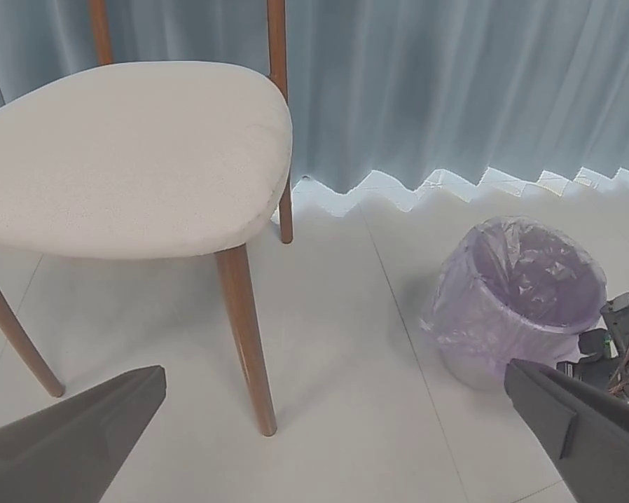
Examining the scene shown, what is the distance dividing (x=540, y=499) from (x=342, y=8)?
0.938m

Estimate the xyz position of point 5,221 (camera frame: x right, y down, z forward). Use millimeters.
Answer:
(-237, -14, 229)

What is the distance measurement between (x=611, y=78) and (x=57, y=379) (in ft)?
4.918

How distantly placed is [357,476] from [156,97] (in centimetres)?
58.6

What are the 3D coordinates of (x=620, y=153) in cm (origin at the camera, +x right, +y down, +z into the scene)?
(109.2, -31.0, 101.2)

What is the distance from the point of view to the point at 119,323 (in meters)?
0.661

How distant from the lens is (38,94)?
376 millimetres

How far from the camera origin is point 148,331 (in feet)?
2.167

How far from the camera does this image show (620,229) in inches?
36.57

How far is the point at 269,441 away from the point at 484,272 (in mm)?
426

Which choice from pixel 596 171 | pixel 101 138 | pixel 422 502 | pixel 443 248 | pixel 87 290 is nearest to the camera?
pixel 101 138

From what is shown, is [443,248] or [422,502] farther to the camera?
[443,248]

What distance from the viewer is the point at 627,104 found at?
0.879 metres

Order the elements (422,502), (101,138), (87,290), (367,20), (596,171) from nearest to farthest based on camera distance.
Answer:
1. (101,138)
2. (422,502)
3. (367,20)
4. (87,290)
5. (596,171)

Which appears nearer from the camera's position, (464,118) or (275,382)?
(275,382)

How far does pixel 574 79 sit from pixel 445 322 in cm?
77.6

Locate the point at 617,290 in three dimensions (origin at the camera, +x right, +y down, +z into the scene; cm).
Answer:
(77.2, 12.9, 76.9)

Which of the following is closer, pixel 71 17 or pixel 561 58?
pixel 71 17

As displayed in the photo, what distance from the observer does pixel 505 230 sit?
1.857ft

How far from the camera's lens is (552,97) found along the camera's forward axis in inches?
32.67

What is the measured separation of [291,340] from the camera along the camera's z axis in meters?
0.674

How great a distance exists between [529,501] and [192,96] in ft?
2.462

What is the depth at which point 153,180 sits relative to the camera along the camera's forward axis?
0.888 feet
